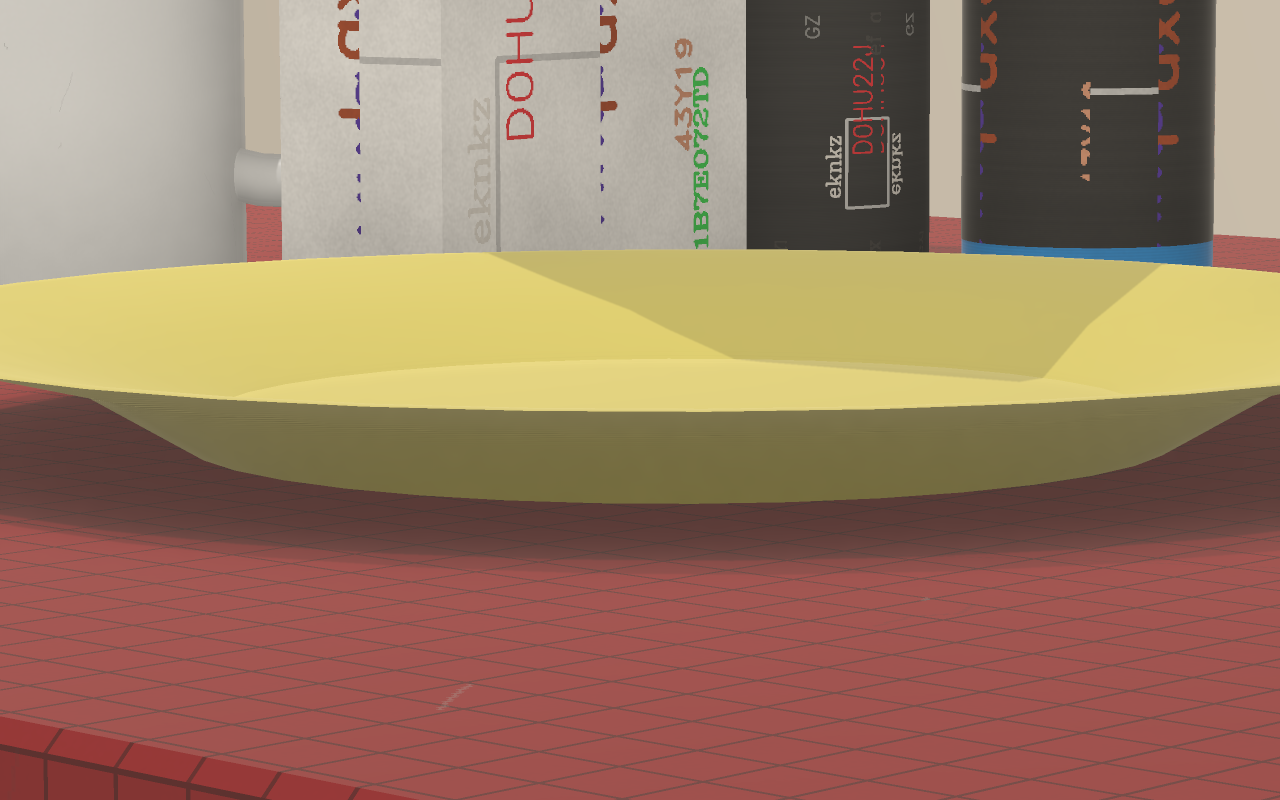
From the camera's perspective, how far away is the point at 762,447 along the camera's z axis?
550 mm

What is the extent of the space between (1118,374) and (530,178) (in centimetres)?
14.7

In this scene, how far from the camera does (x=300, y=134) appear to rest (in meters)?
0.772

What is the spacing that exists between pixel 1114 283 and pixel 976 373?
0.041 metres

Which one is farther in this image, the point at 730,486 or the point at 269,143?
the point at 269,143

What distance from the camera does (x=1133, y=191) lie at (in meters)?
0.768

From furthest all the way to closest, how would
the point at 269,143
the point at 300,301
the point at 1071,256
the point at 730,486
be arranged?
the point at 269,143
the point at 1071,256
the point at 300,301
the point at 730,486

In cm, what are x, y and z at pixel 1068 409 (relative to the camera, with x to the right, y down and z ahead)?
(5.1, 0.1, 53.8)

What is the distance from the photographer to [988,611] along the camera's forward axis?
482 millimetres

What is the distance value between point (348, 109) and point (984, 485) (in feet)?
0.721

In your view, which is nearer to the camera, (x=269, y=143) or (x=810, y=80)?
(x=810, y=80)

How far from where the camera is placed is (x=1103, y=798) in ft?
1.260

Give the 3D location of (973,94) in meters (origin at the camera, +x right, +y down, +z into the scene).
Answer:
(0.057, -0.053, 0.780)

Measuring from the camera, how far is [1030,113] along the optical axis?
2.523 feet

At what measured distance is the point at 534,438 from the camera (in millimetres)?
548

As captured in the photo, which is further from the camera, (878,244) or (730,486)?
(878,244)

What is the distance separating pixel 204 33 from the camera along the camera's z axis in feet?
2.699

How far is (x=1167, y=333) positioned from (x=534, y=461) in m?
0.149

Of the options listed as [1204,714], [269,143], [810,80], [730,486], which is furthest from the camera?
[269,143]

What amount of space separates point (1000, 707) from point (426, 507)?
5.92 inches

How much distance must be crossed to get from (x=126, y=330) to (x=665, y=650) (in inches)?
8.93

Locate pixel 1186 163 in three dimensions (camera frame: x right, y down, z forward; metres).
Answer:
(0.093, -0.040, 0.773)

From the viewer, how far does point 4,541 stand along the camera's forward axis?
0.535 metres
